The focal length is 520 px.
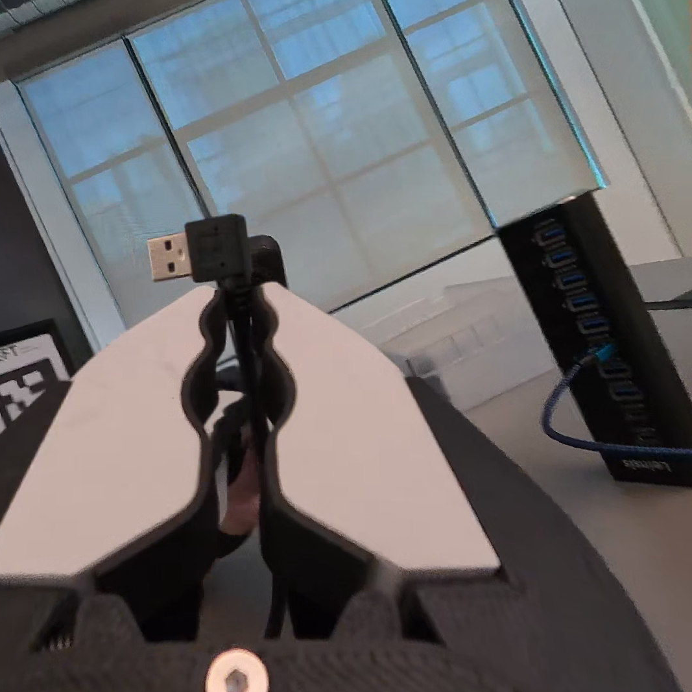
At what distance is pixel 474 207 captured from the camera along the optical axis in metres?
3.37

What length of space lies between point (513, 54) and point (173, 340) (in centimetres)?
391.0

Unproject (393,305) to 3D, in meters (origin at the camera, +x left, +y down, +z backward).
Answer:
(-0.238, -0.245, -3.194)

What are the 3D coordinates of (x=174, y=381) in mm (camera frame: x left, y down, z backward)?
(32, 6, -91)

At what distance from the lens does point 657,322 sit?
1.979 ft

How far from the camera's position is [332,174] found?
10.450 ft

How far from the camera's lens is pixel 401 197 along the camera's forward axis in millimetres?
3274

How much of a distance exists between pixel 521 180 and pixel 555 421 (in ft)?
10.73

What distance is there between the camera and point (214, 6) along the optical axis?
117.91 inches

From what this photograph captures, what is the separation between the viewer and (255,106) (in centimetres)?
307.5

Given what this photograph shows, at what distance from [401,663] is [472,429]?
42 millimetres

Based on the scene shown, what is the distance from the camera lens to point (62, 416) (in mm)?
80

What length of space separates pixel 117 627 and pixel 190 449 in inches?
1.08

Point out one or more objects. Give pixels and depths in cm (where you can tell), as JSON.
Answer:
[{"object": "blue cable", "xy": [642, 451]}, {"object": "black USB cable", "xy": [246, 362]}, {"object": "black multi-port hub", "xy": [600, 338], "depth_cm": 31.6}]

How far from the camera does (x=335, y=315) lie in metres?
3.10
